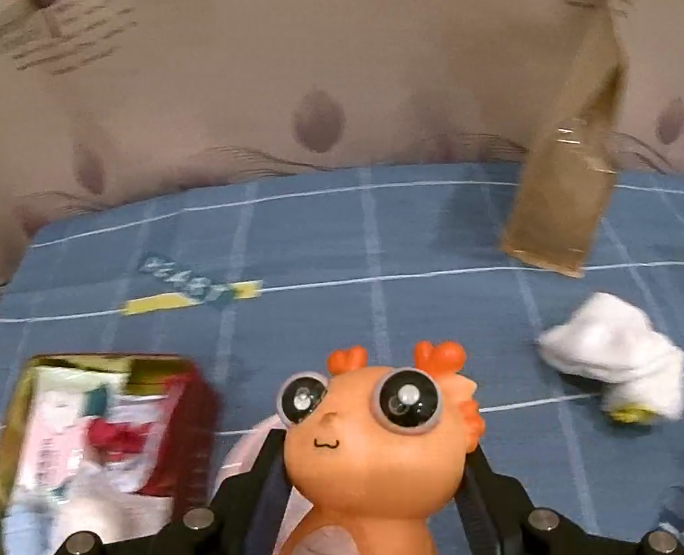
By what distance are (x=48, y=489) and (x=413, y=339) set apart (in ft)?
0.973

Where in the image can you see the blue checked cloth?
(378, 242)

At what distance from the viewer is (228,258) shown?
0.379 m

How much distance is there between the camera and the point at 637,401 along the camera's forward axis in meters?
0.209

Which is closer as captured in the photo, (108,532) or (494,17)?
(108,532)

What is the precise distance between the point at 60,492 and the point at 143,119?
359mm

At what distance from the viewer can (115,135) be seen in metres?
0.393

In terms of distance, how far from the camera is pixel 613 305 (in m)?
0.269

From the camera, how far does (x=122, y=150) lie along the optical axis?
0.409 metres

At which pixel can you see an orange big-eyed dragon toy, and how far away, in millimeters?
[370, 470], 85 millimeters

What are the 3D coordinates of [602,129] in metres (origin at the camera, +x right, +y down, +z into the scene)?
(0.171, -0.106, 0.226)

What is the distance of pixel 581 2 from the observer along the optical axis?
0.285 m

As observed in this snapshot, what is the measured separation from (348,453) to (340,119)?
38.9 cm

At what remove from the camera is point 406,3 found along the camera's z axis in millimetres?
316

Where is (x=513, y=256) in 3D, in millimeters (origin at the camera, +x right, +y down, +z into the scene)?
(153, -21, 349)

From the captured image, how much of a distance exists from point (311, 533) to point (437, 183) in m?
0.389

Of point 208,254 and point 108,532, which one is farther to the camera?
point 208,254

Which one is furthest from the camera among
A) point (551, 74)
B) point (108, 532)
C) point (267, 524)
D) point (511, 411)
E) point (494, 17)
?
point (551, 74)

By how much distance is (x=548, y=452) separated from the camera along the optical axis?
0.232 meters
